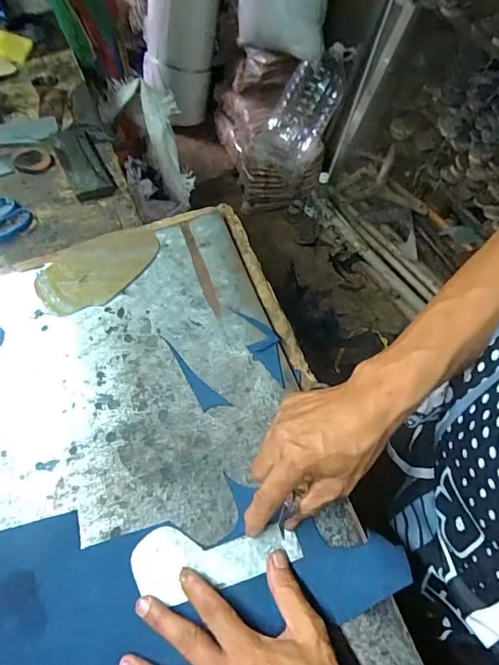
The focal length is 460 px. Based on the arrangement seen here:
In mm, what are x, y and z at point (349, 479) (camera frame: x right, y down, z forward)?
(77, 113, 354)

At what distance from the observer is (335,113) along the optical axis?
1709 millimetres

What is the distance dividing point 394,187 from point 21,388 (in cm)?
159.8

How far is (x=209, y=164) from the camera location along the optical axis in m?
1.972

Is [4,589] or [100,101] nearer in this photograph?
[4,589]

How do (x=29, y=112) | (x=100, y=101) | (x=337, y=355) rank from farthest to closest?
(x=337, y=355) > (x=100, y=101) > (x=29, y=112)

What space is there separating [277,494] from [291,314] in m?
1.294

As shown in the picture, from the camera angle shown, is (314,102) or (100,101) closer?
(100,101)

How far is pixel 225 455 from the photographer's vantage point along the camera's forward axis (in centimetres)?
42.6

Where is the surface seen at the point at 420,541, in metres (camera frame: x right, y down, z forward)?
(0.161, 0.197, 0.432)

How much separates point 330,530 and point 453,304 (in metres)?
0.213

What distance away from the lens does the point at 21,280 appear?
530 mm

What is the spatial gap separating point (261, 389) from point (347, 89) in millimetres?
1591

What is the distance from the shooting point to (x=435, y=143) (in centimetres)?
165.9

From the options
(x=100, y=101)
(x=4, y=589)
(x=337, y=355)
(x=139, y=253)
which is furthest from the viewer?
(x=337, y=355)

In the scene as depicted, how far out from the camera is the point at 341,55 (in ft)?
5.300

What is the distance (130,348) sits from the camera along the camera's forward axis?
48.4cm

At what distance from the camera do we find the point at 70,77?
32.89 inches

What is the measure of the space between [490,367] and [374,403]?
8.6 cm

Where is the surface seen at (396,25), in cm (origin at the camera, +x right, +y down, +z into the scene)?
(47.3, -99.1, 148.1)

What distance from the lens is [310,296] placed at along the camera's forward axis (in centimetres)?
166.0

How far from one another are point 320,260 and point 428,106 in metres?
0.664
